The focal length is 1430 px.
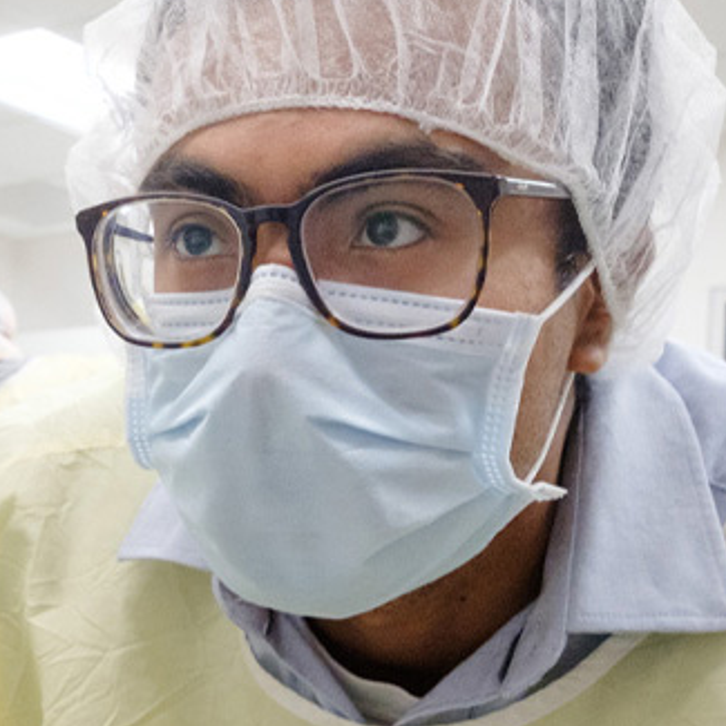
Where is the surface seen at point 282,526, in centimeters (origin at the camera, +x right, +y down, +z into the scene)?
(-5, 9, 81)

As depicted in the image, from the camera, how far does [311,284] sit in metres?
0.81

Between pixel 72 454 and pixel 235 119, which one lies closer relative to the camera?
pixel 235 119

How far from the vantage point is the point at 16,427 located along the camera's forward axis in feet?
3.60

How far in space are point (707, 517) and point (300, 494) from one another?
261 millimetres

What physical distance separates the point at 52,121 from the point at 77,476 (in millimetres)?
4644

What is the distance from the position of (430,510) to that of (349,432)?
0.07 m

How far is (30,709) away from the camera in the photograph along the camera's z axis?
99cm

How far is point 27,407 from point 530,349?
482 mm

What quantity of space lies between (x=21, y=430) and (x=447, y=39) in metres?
0.46

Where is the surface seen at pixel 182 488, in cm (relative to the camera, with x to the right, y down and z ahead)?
(-11, 7, 83)

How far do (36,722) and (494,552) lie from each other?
0.35m

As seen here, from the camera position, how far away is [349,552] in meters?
0.81

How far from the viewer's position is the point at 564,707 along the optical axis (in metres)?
0.86

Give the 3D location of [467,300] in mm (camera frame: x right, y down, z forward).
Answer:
(60, -36, 826)

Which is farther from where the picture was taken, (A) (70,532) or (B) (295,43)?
(A) (70,532)

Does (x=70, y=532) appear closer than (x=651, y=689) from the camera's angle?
No

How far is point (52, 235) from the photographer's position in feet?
24.2

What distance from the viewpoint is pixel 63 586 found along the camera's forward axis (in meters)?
1.01

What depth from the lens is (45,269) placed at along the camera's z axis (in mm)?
7388

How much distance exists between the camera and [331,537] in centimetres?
81
